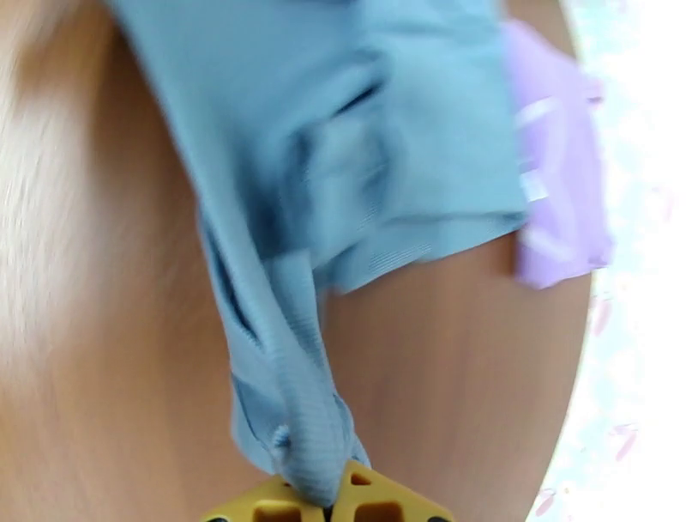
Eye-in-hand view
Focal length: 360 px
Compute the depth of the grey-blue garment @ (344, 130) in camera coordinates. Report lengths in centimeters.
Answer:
14.9
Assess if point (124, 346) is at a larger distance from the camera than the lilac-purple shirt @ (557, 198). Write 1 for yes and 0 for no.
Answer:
0
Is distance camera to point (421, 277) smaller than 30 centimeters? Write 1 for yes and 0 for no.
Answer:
1
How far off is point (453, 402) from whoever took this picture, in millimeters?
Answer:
260
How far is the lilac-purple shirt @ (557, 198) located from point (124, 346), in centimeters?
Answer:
29.8
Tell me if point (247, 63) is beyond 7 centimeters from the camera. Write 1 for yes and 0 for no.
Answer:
1
